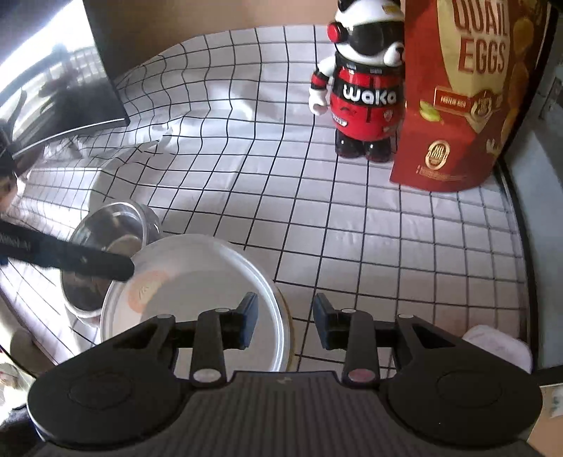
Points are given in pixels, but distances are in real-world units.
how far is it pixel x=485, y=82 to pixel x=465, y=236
About 20.1 cm apart.

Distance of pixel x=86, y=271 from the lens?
About 13.3 cm from the camera.

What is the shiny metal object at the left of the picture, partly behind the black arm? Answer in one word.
Bowl

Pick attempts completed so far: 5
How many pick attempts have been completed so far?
5 pick attempts have been completed so far.

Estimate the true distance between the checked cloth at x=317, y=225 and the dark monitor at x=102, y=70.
41.5 cm or so.

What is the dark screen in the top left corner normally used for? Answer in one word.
Viewing

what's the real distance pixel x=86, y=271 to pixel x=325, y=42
42.5 cm or so.

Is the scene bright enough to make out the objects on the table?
Yes, the scene is lit well enough to see the objects clearly.

